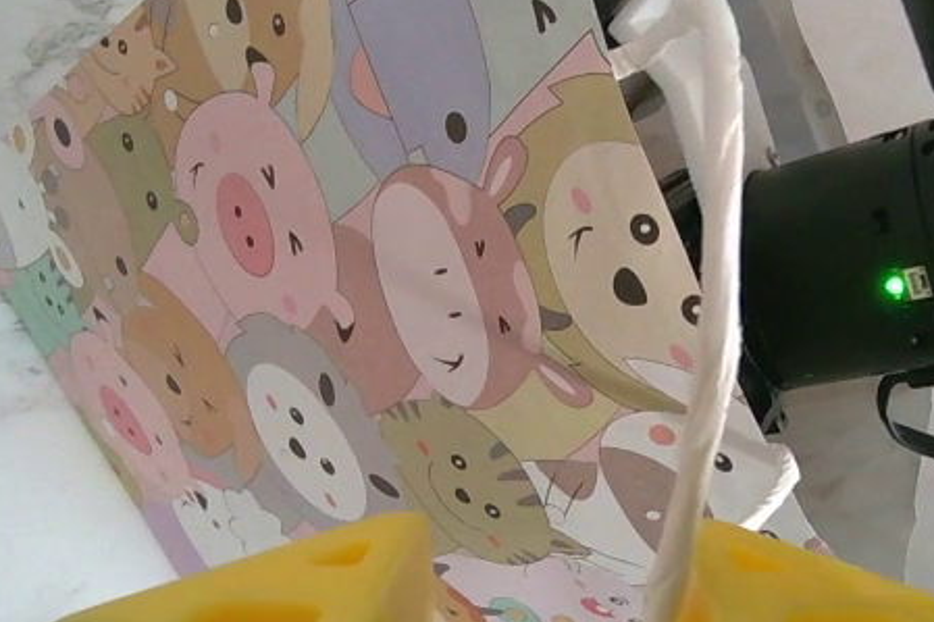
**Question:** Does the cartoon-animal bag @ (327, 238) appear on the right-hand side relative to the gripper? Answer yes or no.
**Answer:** no

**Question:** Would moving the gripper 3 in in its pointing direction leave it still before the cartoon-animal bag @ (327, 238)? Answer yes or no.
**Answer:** yes

